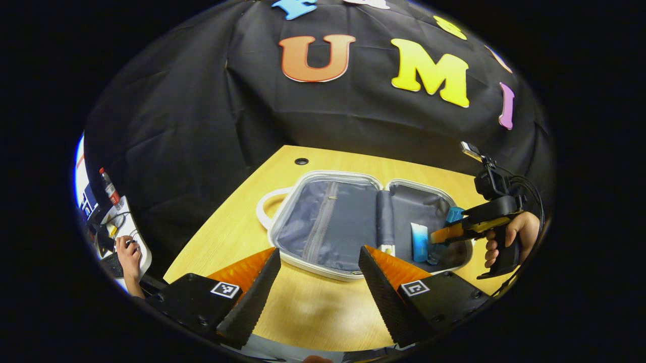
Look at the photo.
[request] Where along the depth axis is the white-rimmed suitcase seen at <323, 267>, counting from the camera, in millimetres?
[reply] Maybe 210 millimetres.
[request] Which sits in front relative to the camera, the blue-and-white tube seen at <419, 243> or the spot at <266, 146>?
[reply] It looks like the blue-and-white tube seen at <419, 243> is nearer.
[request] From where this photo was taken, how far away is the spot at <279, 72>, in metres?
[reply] It's about 0.479 metres away.
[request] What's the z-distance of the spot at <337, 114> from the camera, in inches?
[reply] Around 22.2 inches.
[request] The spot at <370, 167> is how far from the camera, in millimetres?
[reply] I'd say 574 millimetres.
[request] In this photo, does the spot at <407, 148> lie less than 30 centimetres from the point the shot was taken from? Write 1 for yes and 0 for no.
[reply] 0
